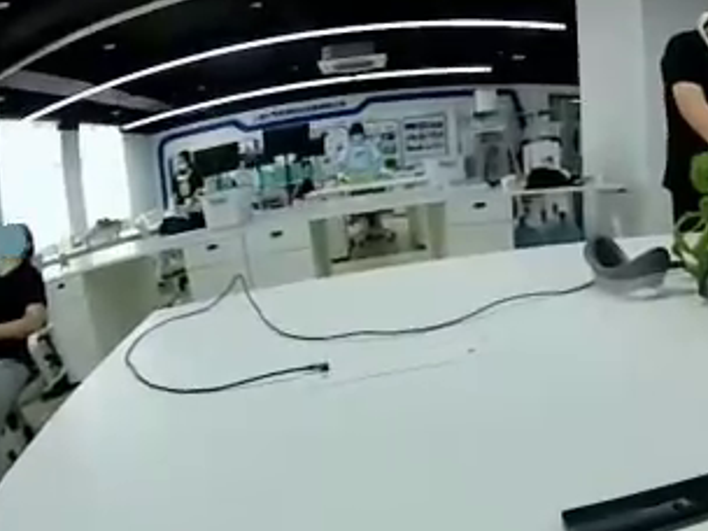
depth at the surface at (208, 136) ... 238.9 in
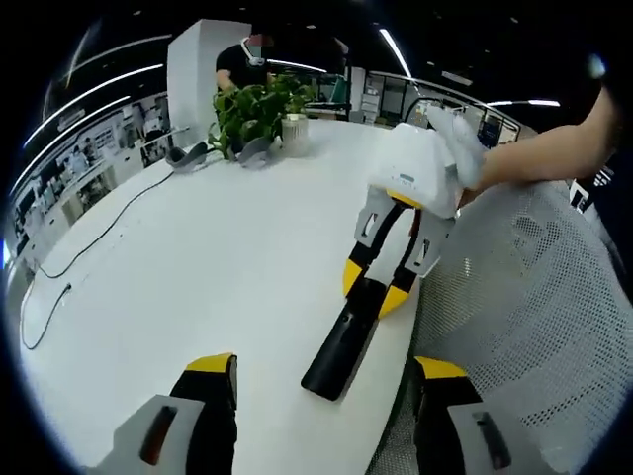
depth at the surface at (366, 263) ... 8.7 in
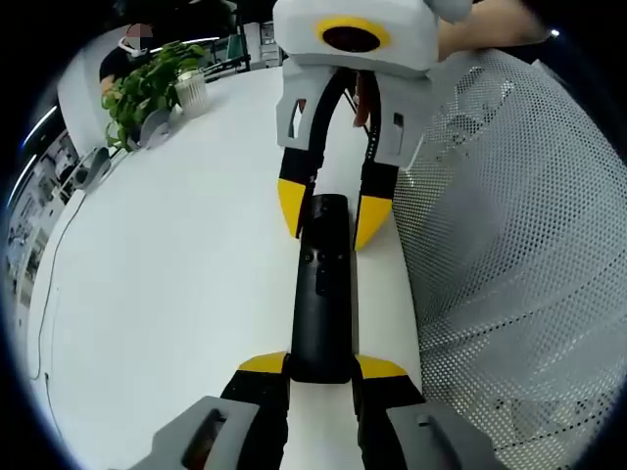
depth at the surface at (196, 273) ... 6.1 in
